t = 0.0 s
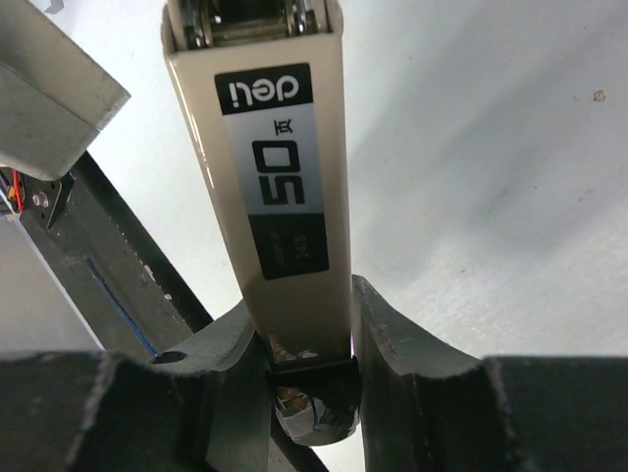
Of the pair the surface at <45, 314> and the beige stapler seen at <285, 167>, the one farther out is the surface at <45, 314>.
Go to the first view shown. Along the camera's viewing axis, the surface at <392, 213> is 7.4 inches out.
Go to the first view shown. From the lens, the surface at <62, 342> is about 15.7 inches away.
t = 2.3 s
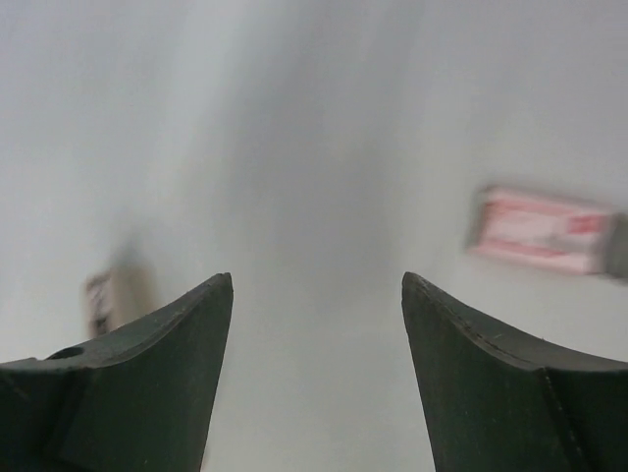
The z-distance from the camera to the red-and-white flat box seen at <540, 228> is 9.1 inches.
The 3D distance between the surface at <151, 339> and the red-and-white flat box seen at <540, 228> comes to 8.9 inches.
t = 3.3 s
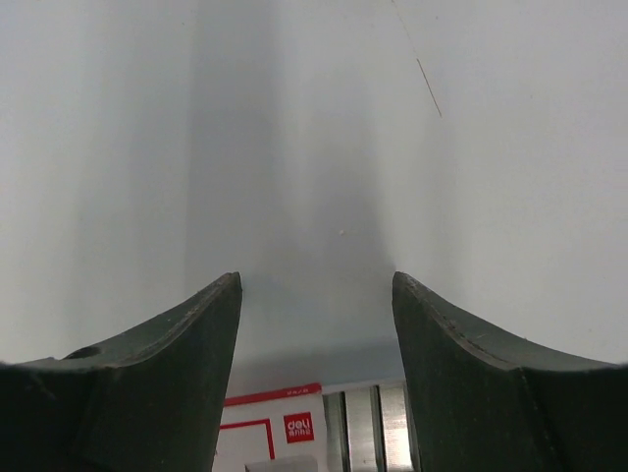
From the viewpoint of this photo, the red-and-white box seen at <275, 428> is 5.5 inches away.
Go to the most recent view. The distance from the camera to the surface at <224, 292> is 5.0 inches.
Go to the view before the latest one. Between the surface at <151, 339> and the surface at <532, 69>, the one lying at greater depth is the surface at <532, 69>.
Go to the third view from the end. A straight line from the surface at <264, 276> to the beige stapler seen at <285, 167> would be 1.1 inches long.
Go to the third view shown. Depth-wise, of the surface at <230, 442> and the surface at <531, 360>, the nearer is the surface at <531, 360>.
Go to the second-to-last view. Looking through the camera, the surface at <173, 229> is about 10.8 inches away.
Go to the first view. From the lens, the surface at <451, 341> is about 7.4 inches away.
